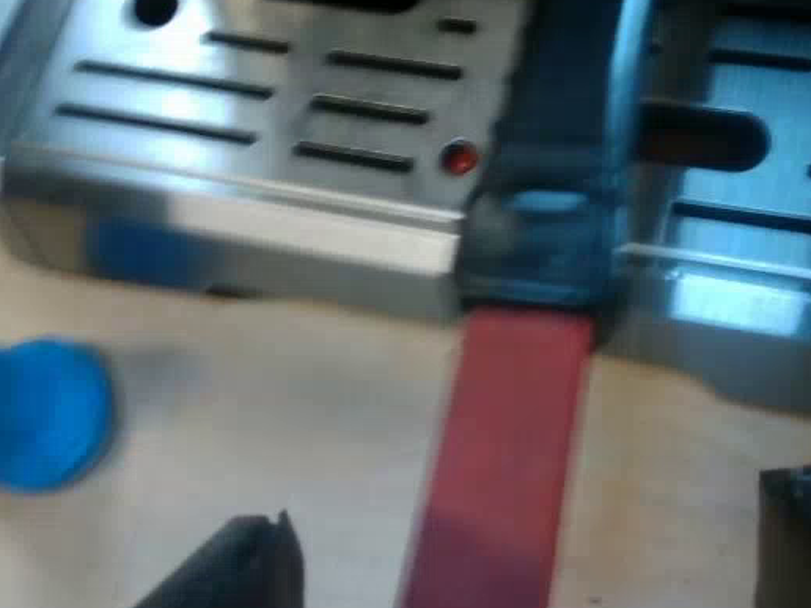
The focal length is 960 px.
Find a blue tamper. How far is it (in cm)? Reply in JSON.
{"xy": [41, 417], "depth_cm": 29.9}
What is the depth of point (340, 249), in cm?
27.0
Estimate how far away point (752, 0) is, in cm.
27.3
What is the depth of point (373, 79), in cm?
28.2
